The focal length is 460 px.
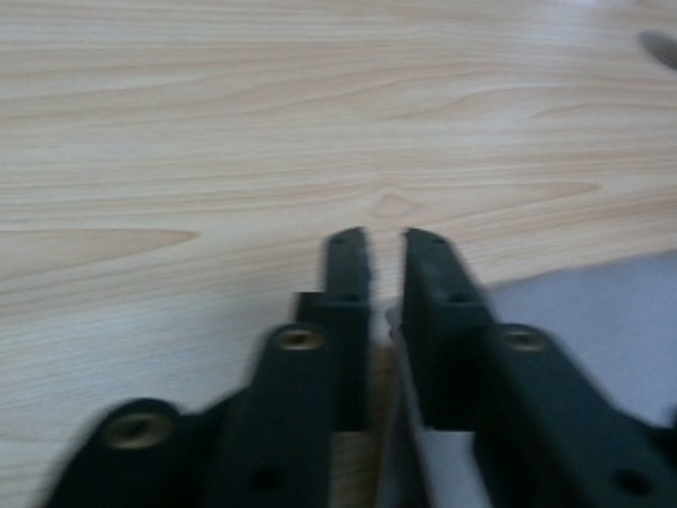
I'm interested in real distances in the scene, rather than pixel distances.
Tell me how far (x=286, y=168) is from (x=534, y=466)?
0.144 meters

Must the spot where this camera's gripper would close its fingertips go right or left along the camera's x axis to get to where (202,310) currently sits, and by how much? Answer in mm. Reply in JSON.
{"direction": "left", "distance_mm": 51}

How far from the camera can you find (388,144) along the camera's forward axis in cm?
19.6

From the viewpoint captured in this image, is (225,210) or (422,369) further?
(225,210)

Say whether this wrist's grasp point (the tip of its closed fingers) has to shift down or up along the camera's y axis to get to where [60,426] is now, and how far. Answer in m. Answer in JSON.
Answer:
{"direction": "down", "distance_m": 0.036}

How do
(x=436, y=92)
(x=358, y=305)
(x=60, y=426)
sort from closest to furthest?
(x=358, y=305), (x=60, y=426), (x=436, y=92)

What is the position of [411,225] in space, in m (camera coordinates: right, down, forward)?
(0.028, -0.011, 0.174)

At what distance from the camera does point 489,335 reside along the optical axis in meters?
0.069

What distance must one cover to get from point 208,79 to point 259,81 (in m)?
0.022

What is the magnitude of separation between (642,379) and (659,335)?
0.025m

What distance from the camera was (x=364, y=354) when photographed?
0.079 m

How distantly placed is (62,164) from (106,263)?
0.045 meters

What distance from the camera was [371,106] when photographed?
0.682 feet

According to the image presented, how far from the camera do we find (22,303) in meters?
0.130

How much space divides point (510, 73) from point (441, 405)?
8.90 inches

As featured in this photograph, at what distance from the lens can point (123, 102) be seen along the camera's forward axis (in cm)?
18.0

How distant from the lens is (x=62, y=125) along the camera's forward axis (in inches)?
6.60

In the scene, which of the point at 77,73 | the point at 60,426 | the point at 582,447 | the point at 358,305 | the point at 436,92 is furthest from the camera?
the point at 436,92

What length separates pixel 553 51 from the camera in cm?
27.1

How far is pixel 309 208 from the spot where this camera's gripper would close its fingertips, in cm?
6.4

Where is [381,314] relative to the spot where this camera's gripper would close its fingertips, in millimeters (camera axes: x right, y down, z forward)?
(4, 12, 32)

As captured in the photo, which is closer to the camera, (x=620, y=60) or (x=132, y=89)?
(x=132, y=89)

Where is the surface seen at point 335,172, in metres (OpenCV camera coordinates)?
(-0.001, -0.032, 0.181)

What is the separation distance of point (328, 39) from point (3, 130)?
14.9cm

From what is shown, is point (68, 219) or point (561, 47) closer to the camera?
point (68, 219)

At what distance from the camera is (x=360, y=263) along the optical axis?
0.294 ft

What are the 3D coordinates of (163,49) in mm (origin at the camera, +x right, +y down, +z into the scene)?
(-77, -90, 202)
